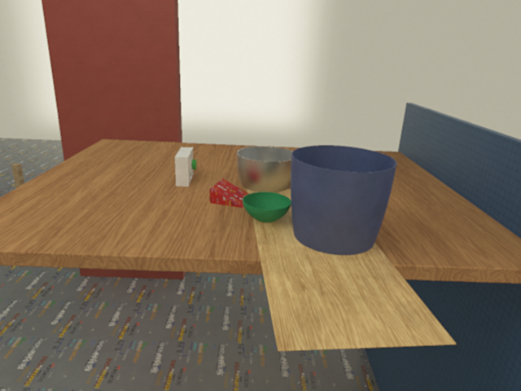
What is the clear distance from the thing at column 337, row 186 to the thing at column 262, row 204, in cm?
~1.2 cm

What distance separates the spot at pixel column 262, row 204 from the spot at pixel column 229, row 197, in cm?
~8.3 cm

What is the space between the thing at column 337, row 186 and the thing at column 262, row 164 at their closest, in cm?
~15.0 cm

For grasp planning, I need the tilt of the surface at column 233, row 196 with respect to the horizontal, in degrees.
~24 deg

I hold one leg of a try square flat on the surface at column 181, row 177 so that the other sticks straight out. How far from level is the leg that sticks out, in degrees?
~0 deg

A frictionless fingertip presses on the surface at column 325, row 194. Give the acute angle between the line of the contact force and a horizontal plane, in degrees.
~3 deg

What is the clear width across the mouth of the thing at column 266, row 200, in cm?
~9.9 cm

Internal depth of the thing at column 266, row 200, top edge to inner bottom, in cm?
~3.9 cm

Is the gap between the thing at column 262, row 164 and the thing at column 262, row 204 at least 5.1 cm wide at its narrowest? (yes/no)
yes

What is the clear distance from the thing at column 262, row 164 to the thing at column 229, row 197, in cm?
~3.0 cm

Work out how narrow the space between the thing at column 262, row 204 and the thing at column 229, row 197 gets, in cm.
~3.6 cm

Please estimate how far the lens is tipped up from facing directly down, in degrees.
~69 deg

